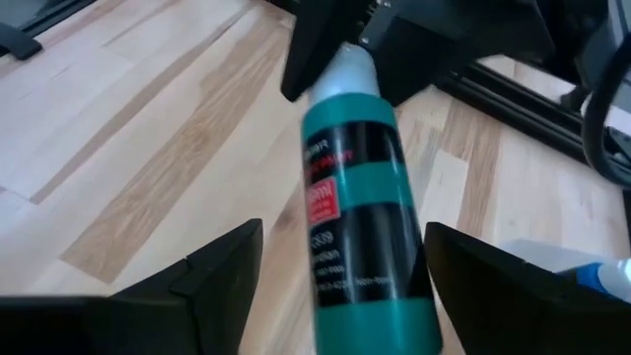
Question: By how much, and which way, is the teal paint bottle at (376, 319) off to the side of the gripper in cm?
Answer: 0.3 cm right

